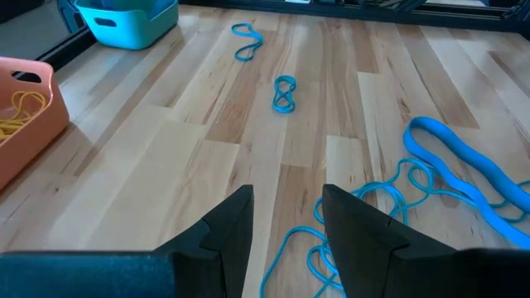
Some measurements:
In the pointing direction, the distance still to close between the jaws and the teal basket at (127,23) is 0.31 metres.
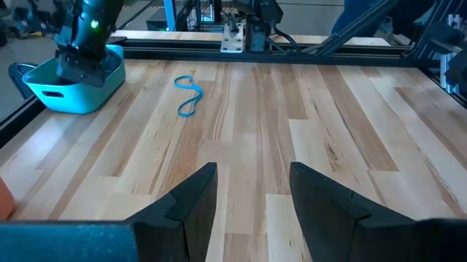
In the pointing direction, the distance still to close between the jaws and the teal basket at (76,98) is 0.25 metres.
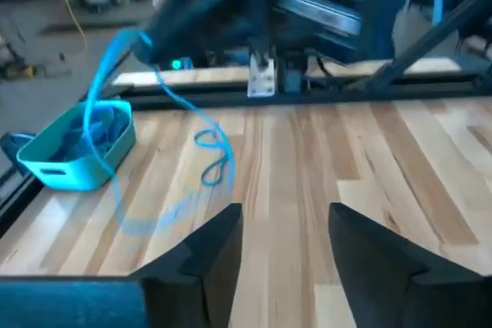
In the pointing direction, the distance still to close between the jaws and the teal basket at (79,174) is 0.25 metres.
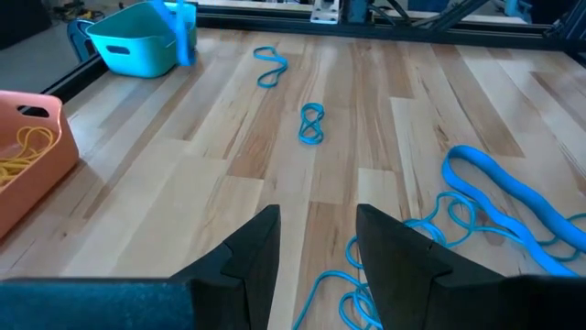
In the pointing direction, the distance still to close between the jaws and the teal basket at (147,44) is 0.31 metres.
